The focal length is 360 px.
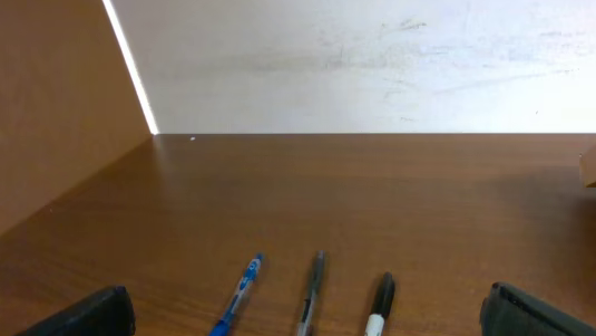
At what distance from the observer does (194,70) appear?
66.3 centimetres

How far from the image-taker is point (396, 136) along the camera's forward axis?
599mm

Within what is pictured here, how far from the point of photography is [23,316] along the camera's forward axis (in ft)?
1.14

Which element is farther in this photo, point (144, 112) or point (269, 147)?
point (144, 112)

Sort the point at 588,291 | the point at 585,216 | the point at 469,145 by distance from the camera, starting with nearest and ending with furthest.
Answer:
1. the point at 588,291
2. the point at 585,216
3. the point at 469,145

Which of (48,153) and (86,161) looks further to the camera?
(86,161)

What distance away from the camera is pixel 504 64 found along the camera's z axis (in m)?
0.51

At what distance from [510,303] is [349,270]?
27.0 cm

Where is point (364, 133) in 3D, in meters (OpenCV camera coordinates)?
(0.116, -0.060, 0.625)

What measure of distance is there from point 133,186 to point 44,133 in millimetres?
148

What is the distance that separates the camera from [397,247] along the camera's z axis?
1.183 ft

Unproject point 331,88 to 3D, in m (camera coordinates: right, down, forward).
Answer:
(0.056, -0.131, 0.604)

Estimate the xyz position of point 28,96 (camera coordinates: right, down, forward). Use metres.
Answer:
(-0.382, -0.101, 0.527)

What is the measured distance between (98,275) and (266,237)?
18.1 centimetres

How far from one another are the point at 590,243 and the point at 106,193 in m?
0.61

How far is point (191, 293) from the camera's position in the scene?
34.4 cm

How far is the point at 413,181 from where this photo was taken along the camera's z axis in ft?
1.54

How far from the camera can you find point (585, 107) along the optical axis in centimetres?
50.5

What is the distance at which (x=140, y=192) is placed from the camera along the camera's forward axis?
54.3cm

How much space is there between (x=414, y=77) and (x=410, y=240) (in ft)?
0.96

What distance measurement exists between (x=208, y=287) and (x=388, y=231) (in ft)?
0.63

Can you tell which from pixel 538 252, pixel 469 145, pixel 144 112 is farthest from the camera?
pixel 144 112

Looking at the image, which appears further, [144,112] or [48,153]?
[144,112]
